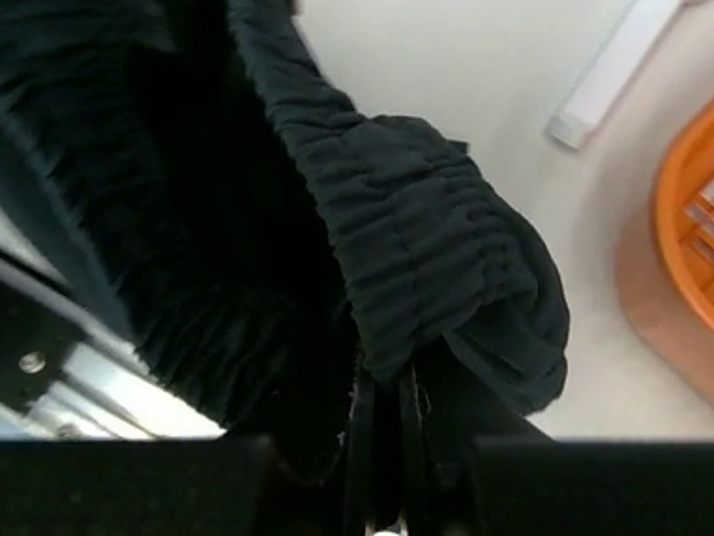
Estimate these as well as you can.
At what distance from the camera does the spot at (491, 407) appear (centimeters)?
9.0 centimeters.
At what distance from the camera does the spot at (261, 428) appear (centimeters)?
8.5 centimeters.
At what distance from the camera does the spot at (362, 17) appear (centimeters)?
56.4 centimeters.
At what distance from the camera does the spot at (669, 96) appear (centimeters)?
53.6 centimeters.
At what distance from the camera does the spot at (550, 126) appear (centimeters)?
53.3 centimeters.
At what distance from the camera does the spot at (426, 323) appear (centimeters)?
11.3 centimeters.
